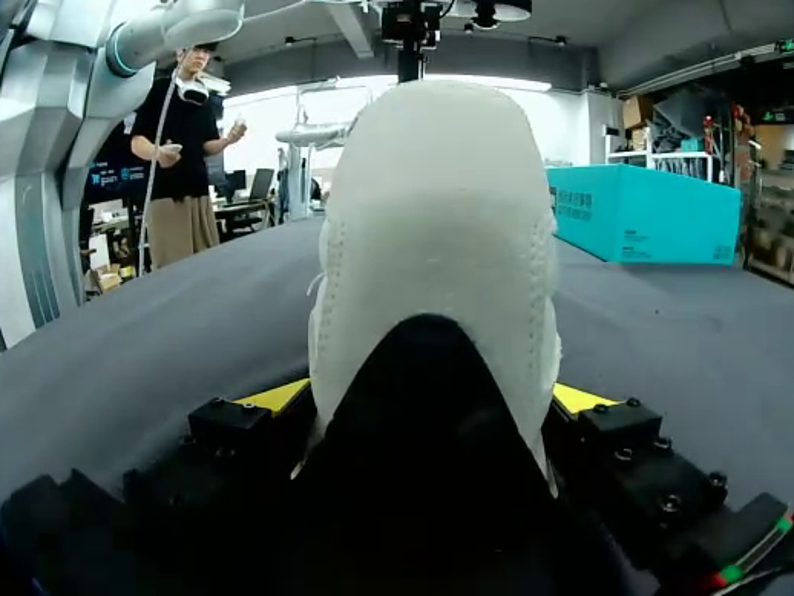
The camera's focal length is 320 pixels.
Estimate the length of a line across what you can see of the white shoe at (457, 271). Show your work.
True size ≈ 6.4 cm
Endpoints: (321, 255), (555, 284)
Size in pixels = √((555 - 321)² + (284 - 255)²) = 236 px
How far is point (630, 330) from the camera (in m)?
0.203
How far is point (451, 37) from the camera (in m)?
4.156
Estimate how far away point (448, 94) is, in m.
0.084
